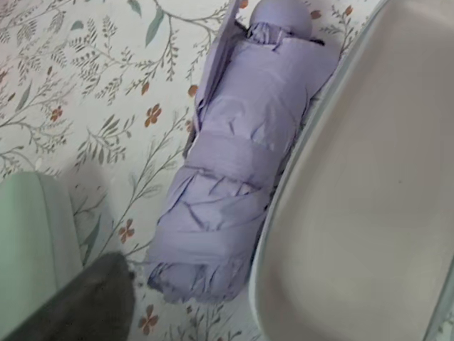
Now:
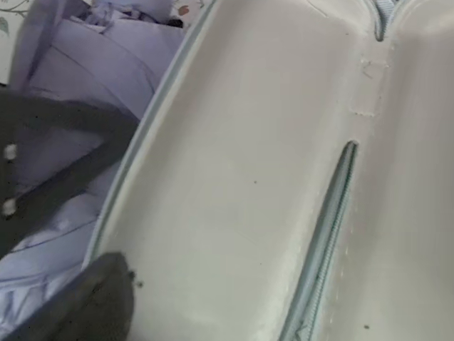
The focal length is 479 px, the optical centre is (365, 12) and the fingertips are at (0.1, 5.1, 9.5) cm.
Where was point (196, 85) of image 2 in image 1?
[351, 96]
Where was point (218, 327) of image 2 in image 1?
[363, 308]
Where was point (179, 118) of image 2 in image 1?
[336, 125]
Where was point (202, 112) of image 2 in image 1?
[358, 116]
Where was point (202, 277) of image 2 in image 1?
[352, 261]
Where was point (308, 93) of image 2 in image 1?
[452, 109]
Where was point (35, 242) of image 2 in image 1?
[225, 225]
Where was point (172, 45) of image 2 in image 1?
[328, 60]
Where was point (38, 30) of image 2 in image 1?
[222, 47]
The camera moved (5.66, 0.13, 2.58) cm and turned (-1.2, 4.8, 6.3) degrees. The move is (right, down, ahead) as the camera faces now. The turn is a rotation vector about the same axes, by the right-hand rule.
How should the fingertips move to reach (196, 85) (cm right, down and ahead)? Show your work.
In image 1: (351, 96)
Lens distortion: small
With the camera's turn undone = (351, 96) rotated by (1.2, -4.8, -6.3) degrees = (320, 89)
Parallax in x = 320 - 196 = 124 px
Pixels from centre = 320 - 365 = -45 px
Depth = (focal length · move right - pixels from centre · move ahead) / parallax = (479 · 5.66 - (-45) · 2.58) / 124 = (2711.14 - (-116.1)) / 124 = 2827.24 / 124 = 22.8 cm
Right of the camera ≈ -8.1 cm
Down from the camera ≈ 3.2 cm
Offset = (right, down, depth) - fingertips = (-8.1, 3.2, 22.8) - (0.1, 5.1, 9.5) = (-8.2, -1.9, 13.3) cm
Would closing now pinch that exact spot? no
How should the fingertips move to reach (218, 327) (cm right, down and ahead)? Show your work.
In image 1: (363, 308)
Lens distortion: small
With the camera's turn undone = (363, 308) rotated by (1.2, -4.8, -6.3) degrees = (355, 295)
Parallax in x = 355 - 218 = 137 px
Pixels from centre = 355 - 365 = -10 px
Depth = (focal length · move right - pixels from centre · move ahead) / parallax = (479 · 5.66 - (-10) · 2.58) / 137 = (2711.14 - (-25.8)) / 137 = 2736.94 / 137 = 20.0 cm
Right of the camera ≈ -6.1 cm
Down from the camera ≈ 12.3 cm
Offset = (right, down, depth) - fingertips = (-6.1, 12.3, 20.0) - (0.1, 5.1, 9.5) = (-6.2, 7.2, 10.5) cm
Would closing now pinch that exact spot? no
